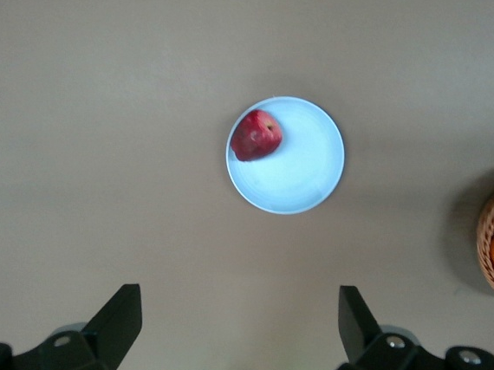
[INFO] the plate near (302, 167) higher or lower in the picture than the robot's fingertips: higher
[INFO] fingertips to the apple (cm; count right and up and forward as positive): 0.5, 9.6, 37.0
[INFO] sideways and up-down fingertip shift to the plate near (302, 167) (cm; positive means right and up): 8.1, 4.4
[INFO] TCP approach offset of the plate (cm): 43.0
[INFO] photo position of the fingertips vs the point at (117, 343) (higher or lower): higher
